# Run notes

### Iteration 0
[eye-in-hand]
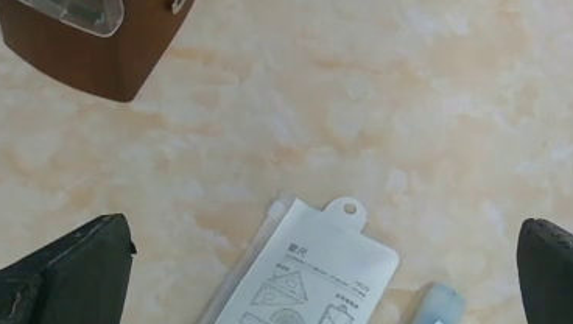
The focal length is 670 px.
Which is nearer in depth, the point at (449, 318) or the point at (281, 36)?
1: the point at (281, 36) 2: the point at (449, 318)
2

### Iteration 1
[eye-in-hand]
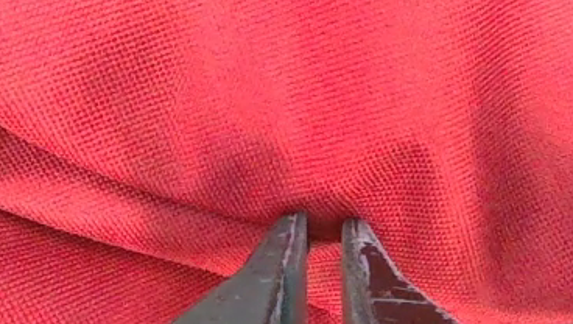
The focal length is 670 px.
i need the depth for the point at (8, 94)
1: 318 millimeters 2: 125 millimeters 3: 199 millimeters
2
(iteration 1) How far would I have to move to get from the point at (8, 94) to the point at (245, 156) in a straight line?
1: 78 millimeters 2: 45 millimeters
2

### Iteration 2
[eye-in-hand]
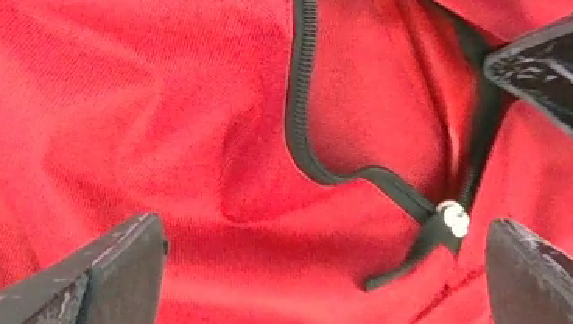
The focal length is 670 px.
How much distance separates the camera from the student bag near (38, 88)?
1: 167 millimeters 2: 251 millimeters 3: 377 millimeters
2
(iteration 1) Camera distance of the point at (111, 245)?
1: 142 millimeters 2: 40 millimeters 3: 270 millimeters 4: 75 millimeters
1
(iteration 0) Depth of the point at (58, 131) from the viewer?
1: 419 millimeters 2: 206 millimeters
1

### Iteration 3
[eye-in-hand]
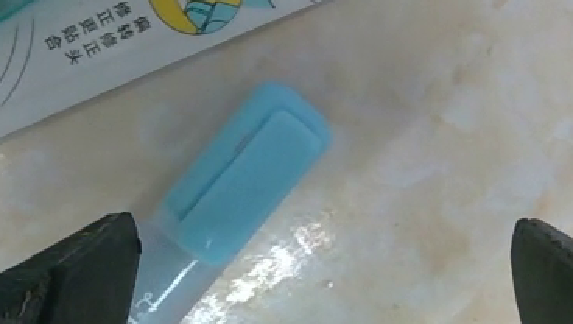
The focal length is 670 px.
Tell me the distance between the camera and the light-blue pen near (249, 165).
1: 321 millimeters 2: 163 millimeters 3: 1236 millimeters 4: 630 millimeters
2
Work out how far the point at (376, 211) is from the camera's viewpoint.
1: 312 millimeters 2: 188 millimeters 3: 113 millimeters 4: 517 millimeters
2
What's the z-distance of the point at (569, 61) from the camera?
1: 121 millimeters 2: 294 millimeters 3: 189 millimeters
3
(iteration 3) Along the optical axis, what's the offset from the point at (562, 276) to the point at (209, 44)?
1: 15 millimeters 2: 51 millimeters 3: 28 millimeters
2

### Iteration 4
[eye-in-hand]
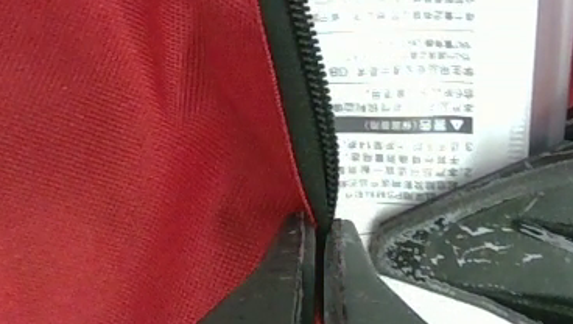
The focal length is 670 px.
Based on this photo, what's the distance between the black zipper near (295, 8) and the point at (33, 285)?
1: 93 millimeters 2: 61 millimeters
1
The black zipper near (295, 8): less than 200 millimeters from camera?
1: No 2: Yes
2
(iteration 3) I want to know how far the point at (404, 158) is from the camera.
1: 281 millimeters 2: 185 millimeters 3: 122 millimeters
2
